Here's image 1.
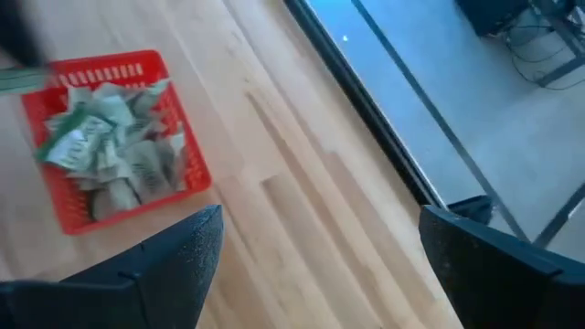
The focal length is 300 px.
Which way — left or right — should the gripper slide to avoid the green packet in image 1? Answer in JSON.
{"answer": "right"}
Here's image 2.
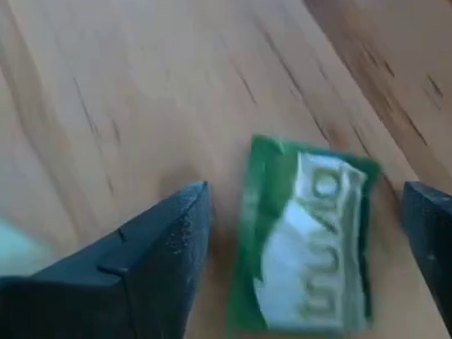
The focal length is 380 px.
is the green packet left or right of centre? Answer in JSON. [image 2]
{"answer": "right"}
